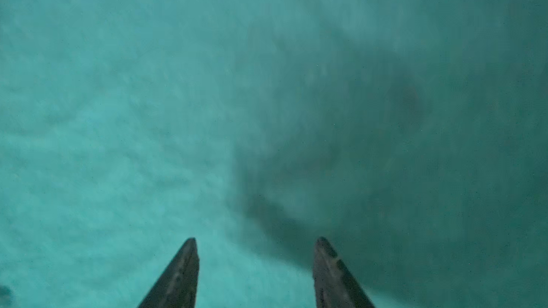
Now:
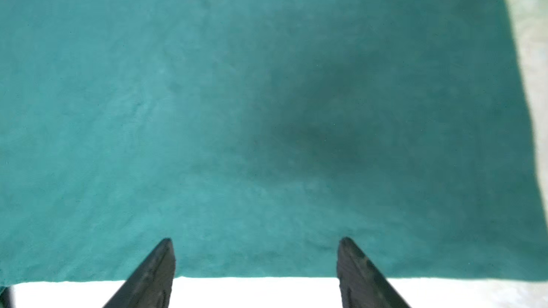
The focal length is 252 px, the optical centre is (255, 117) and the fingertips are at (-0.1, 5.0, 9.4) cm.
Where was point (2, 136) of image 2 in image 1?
[17, 136]
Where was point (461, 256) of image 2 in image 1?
out of view
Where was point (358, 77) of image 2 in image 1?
out of view
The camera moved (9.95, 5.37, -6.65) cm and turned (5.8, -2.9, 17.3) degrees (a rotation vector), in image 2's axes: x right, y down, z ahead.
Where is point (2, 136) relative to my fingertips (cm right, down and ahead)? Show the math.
Match in image 1: (17, 136)
Lens distortion: small
Without the rotation = (17, 136) rotated by (-5.8, 2.9, -17.3) degrees = (54, 227)
Parallax in y = 227 - 136 = 91 px
Pixels from centre = 227 - 117 = 110 px
Depth = (focal length · move down - pixels from centre · move ahead) / parallax = (252 · 5.37 - 110 · (-6.65)) / 91 = (1353.24 - (-731.5)) / 91 = 2084.74 / 91 = 22.9 cm
Right of the camera ≈ -23.2 cm
Down from the camera ≈ 1.6 cm
Offset = (right, down, depth) - fingertips = (-23.2, 1.6, 22.9) - (-0.1, 5.0, 9.4) = (-23.1, -3.4, 13.5) cm
Is that point where the fingertips would close? no
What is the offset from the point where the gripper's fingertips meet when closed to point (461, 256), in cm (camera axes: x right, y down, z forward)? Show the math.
Match in image 1: out of view, so can't triangulate
Depth ≈ 12.3 cm
Right of the camera ≈ 10.1 cm
Down from the camera ≈ 6.4 cm
Offset = (right, down, depth) - fingertips = (10.1, 6.4, 12.3) - (-0.1, 5.0, 9.4) = (10.2, 1.4, 2.9) cm
Is that point where the fingertips would close? no
